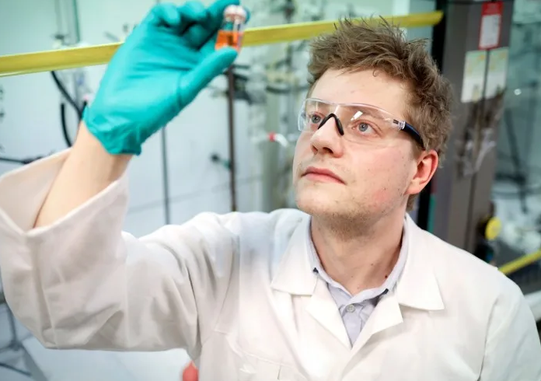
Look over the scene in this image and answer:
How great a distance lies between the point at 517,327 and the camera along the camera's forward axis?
134cm

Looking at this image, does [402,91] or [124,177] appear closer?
[124,177]

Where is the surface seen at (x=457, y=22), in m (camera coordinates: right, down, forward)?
(0.77, -0.70, 2.23)

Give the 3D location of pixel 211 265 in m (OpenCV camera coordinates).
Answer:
(-0.14, 0.18, 1.32)

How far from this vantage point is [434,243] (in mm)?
1438

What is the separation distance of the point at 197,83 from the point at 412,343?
79 centimetres

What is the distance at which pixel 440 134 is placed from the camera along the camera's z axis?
1.43m

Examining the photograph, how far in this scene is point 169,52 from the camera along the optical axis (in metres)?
1.07

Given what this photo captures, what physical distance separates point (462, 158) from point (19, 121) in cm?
183

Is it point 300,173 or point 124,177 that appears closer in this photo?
point 124,177

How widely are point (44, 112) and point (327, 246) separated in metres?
1.30

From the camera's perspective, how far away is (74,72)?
2126mm

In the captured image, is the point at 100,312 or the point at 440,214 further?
the point at 440,214

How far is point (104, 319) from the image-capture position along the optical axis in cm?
108

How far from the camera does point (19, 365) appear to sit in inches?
63.2

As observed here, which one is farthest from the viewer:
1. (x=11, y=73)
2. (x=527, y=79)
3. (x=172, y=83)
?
(x=527, y=79)

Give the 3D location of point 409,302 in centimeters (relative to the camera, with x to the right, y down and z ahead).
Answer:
(33, 27, 130)

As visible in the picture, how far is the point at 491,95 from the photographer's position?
7.98 ft

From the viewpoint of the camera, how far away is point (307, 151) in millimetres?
1255

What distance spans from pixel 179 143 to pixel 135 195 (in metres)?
0.41

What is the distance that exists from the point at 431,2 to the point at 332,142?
4.52ft

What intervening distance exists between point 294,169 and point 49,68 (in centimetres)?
63

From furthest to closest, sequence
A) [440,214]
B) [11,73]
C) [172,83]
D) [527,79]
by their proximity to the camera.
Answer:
[527,79], [440,214], [11,73], [172,83]
